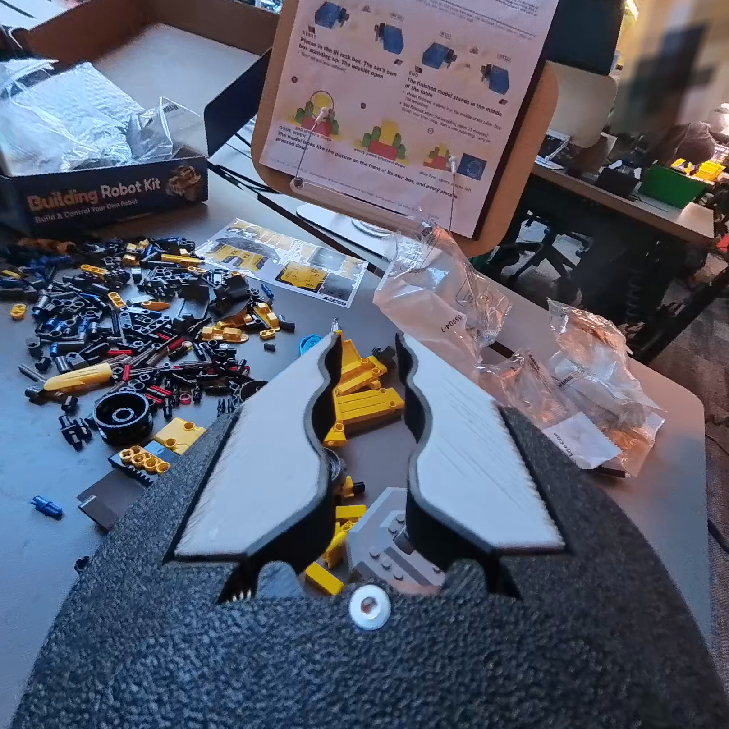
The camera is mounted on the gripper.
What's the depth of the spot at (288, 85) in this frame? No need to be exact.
The camera is 18 inches from the spot at (288, 85).
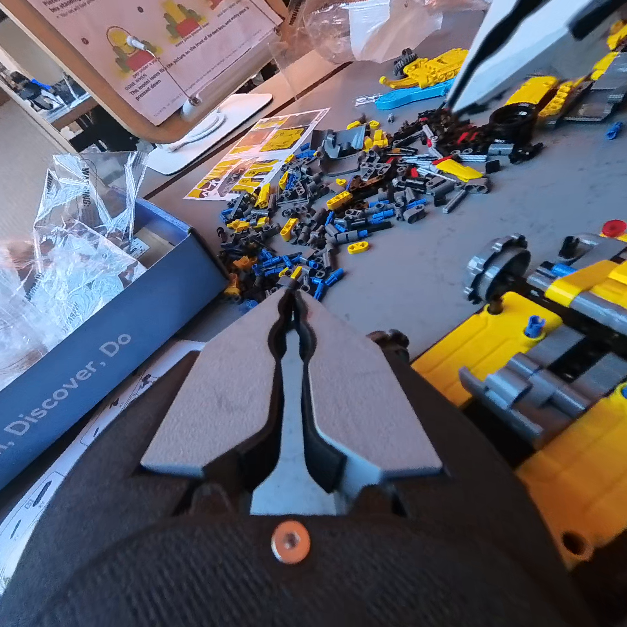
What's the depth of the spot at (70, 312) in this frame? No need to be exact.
The camera is 11 inches from the spot at (70, 312).
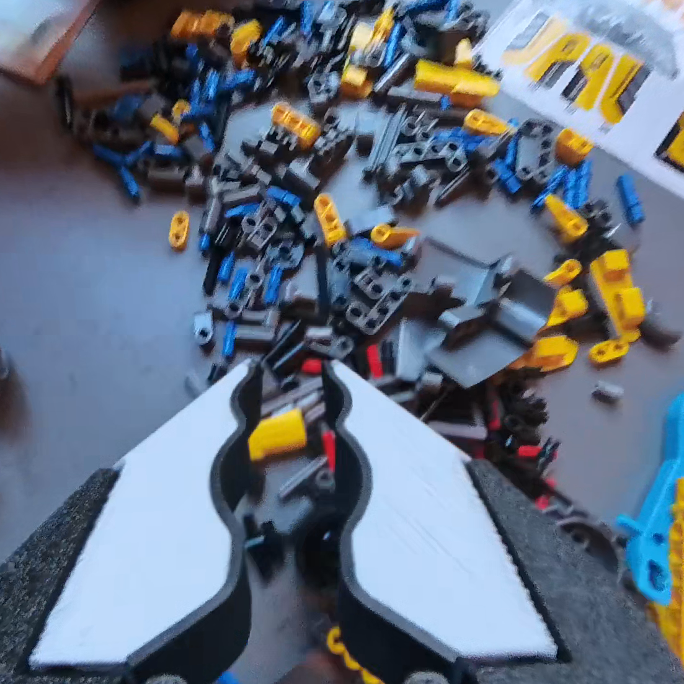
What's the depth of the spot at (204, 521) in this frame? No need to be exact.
The camera is 3 inches from the spot at (204, 521).
